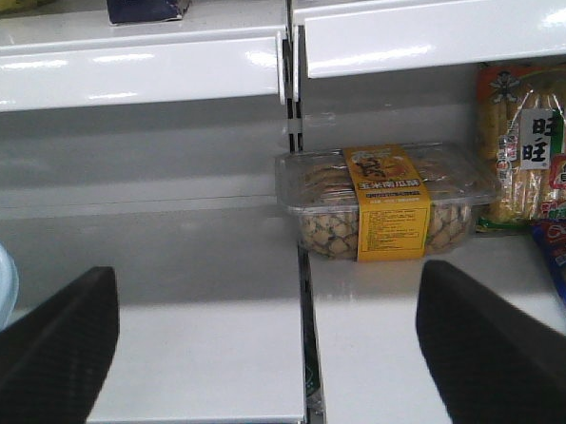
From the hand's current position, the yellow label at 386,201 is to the right.
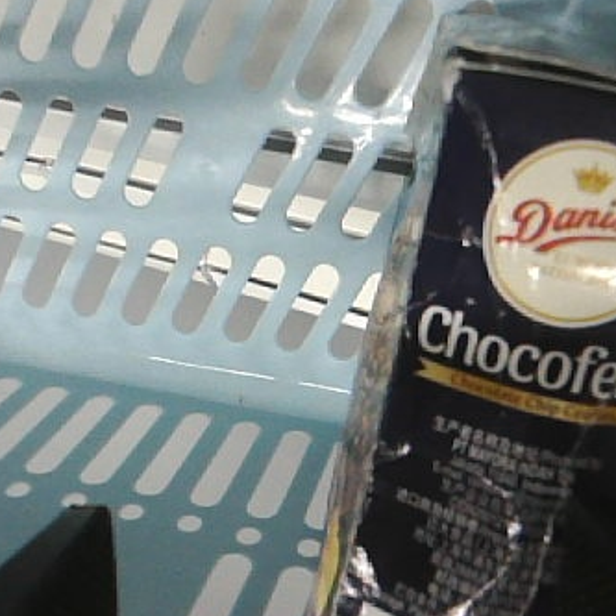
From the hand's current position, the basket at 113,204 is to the left.
